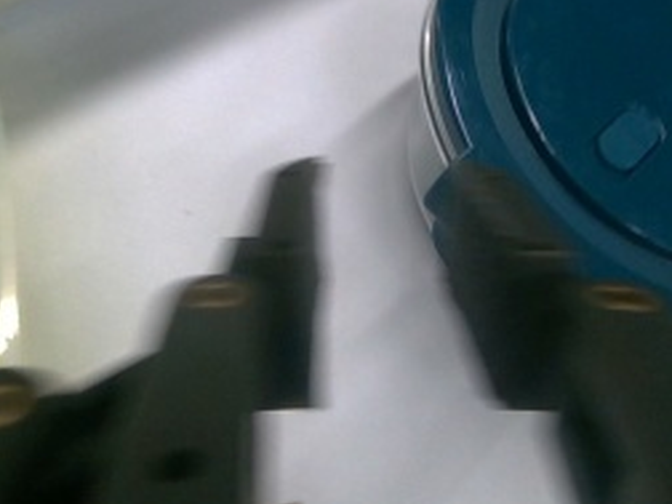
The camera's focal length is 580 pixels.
- In terms of distance from the camera, by what margin does the spot at pixel [214, 38] exceed the spot at pixel [473, 425] in cm? Format: JSON
- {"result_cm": 2.9}
- From where the camera sits, does the spot at pixel [382, 452] lie nearer than the spot at pixel [316, 30]? Format: JSON
- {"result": true}
- At what distance from the camera does the spot at pixel [484, 406] appear in cm? Format: JSON
- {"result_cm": 18.7}
- How far is the spot at pixel [214, 38] from the spot at pixel [382, 452] in cm? Format: JSON
- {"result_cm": 15.6}
